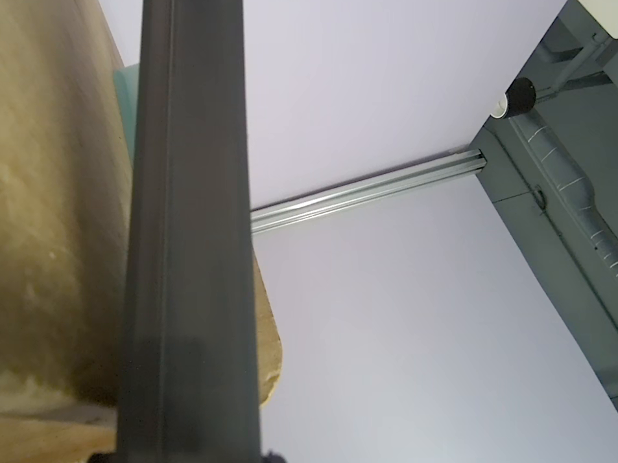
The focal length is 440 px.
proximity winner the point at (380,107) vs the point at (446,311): The point at (380,107)
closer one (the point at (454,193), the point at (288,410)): The point at (288,410)
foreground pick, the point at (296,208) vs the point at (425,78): The point at (425,78)
